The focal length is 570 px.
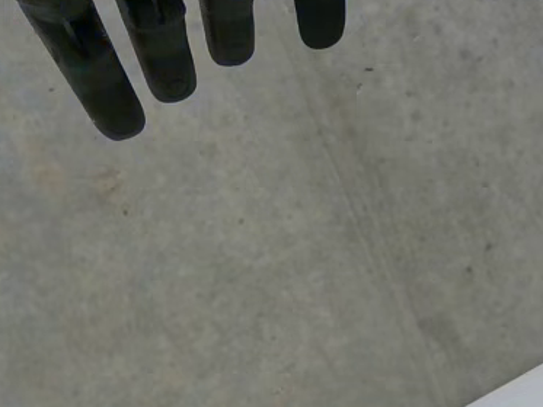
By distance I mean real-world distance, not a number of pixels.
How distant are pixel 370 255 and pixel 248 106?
0.723 feet

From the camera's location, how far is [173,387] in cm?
62.6

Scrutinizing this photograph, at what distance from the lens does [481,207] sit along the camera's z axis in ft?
2.267

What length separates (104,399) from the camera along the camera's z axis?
24.27 inches

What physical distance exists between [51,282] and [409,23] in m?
0.503

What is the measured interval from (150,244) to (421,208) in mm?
316

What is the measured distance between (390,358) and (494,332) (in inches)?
5.52

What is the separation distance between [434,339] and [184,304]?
0.300 meters

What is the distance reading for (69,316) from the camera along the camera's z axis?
621mm

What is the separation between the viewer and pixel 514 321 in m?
0.683

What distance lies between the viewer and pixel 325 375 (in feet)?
2.124

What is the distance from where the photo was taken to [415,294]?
0.670 metres

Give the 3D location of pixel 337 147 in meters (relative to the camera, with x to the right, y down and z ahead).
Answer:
(0.077, -0.065, 0.673)

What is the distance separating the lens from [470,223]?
68.8cm

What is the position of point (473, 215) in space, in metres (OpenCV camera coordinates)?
(0.251, 0.015, 0.689)

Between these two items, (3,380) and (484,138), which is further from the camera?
(484,138)

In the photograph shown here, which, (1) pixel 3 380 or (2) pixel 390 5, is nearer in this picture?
(1) pixel 3 380

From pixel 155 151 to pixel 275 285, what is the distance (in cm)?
19.7

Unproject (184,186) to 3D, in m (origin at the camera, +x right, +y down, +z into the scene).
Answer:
(-0.094, -0.017, 0.647)

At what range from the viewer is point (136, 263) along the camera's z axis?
634mm
